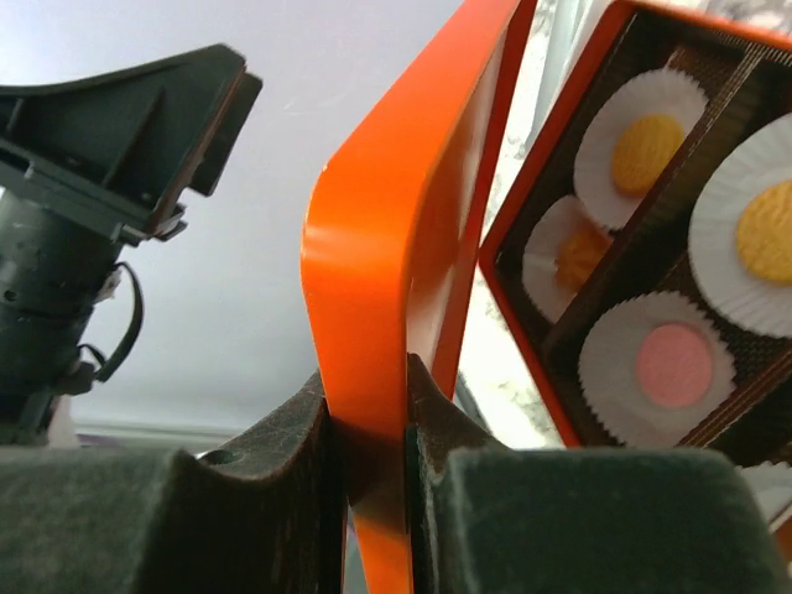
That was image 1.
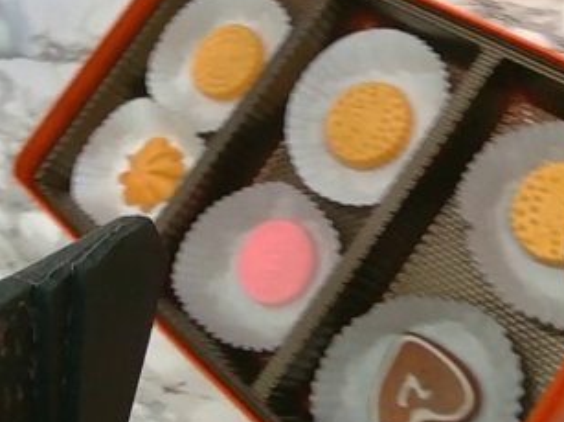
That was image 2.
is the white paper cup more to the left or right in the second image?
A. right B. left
B.
